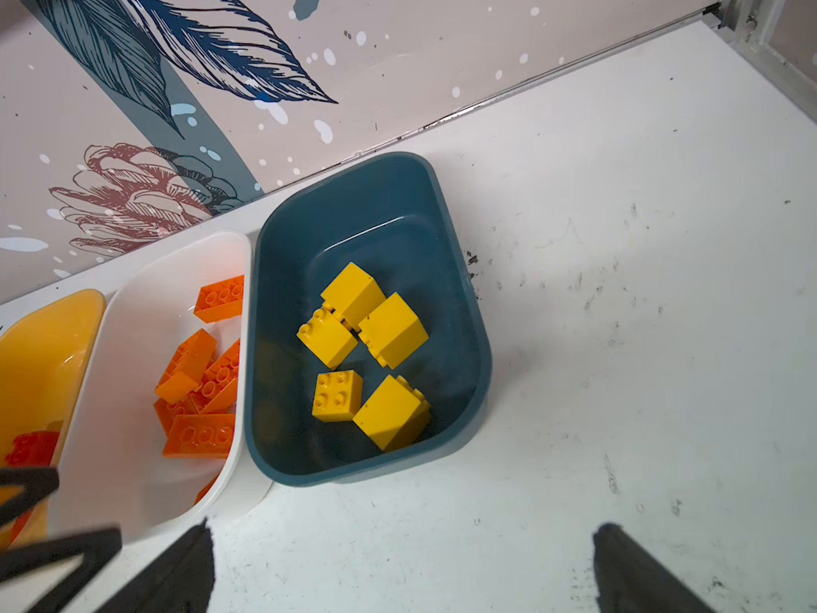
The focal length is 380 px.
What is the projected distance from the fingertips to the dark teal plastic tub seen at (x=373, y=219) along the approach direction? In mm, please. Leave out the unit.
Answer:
315
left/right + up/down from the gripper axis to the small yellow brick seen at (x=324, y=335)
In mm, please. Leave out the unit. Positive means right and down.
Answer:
-62, 61
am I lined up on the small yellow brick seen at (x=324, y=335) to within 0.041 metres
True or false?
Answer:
False
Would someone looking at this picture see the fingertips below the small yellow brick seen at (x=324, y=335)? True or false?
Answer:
True
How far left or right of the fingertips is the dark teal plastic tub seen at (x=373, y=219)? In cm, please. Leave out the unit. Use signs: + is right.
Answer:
-2.6
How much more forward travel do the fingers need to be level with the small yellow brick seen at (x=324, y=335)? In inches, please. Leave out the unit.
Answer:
8.4
